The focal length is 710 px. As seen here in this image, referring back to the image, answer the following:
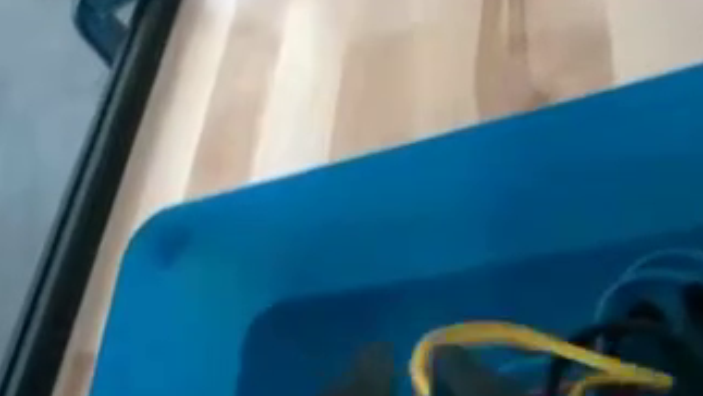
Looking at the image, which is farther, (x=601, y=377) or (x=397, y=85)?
(x=397, y=85)

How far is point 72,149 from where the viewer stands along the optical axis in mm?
2206

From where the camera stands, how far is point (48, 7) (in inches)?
113.07

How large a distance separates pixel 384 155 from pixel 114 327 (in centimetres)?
11.2

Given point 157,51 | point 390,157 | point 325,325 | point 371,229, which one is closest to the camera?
point 390,157

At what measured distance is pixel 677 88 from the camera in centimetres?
19.7

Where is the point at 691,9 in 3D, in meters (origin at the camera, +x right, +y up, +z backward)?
(0.137, 0.075, -0.290)

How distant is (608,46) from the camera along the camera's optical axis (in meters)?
0.299

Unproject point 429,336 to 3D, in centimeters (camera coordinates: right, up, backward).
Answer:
(2.8, -5.0, -25.0)

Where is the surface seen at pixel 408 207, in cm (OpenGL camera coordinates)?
(2.0, -0.4, -24.8)

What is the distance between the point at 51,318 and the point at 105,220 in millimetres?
67

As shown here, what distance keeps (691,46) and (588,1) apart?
0.055m

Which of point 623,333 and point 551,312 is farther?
point 551,312

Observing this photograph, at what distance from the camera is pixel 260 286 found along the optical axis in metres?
0.294

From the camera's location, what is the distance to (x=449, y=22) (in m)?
0.353

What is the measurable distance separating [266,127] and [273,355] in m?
0.135

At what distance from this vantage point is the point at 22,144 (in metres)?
2.371

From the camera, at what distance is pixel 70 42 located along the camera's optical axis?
2.614 metres

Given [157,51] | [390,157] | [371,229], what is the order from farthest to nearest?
[157,51]
[371,229]
[390,157]

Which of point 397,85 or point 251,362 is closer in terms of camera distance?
point 251,362

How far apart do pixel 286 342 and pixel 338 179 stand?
8.5 cm

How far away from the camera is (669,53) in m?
0.283

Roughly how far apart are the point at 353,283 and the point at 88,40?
0.320 metres
